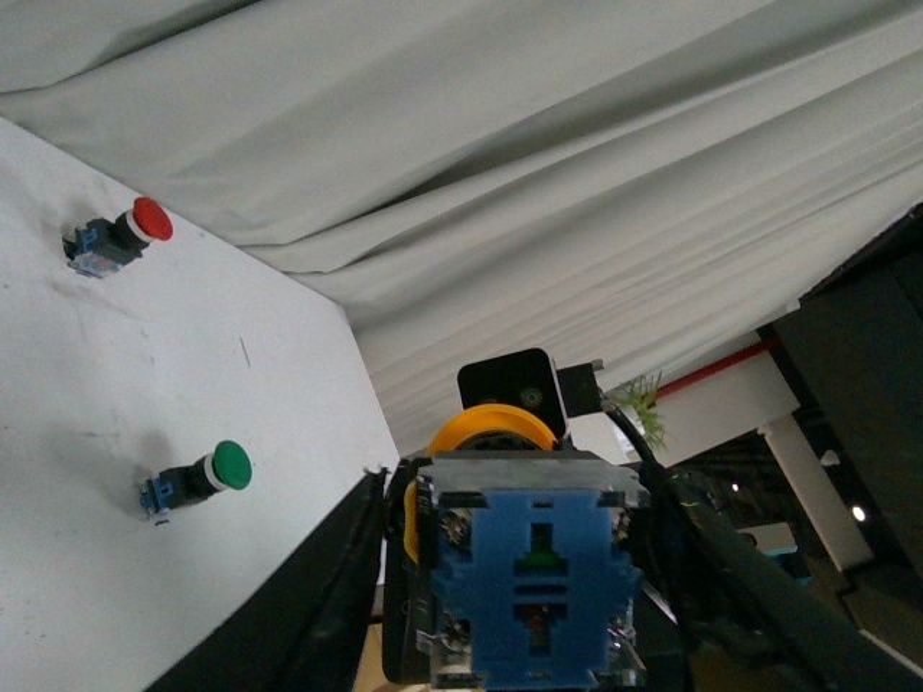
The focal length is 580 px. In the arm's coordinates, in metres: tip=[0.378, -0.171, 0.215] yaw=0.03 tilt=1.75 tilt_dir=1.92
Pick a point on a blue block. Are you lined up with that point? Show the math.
Blue block: pixel (534, 577)
Spot straight below the gripper: (513, 474)
Gap right in the image ≈ 0.011 m
Gap up in the image ≈ -0.014 m
Image right, in the arm's axes = (cos(yaw), sin(yaw)) = (cos(0.03), sin(0.03)) = (1.000, 0.030)
Image up, in the arm's axes = (-sin(yaw), cos(yaw)) = (-0.030, 1.000)
Move = gap right × image right + gap up × image up = 0.011 × (1.000, 0.030) + (-0.014) × (-0.030, 1.000) = (0.011, -0.014) m
Target = tip + move = (0.378, -0.171) + (0.011, -0.014) = (0.389, -0.185) m
Distance to move = √(0.011² + (-0.014)²) = 0.018 m
Lined up (within 0.02 m)? 0.018 < 0.02, so yes
